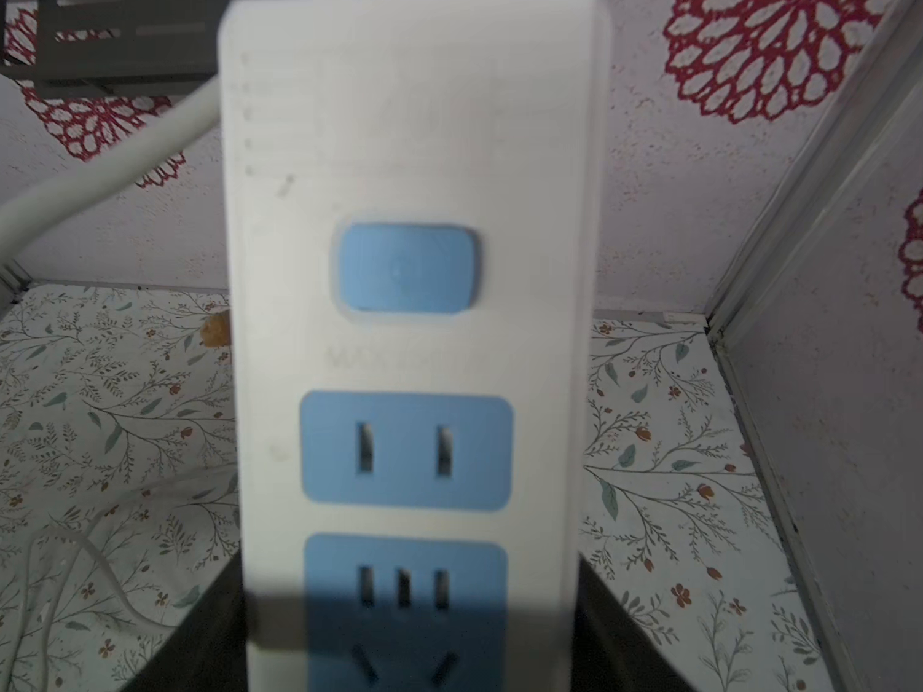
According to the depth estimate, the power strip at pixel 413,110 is 5.6 centimetres from the camera.
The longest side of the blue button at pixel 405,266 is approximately 1.9 centimetres.
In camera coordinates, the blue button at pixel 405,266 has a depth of 5.8 centimetres.
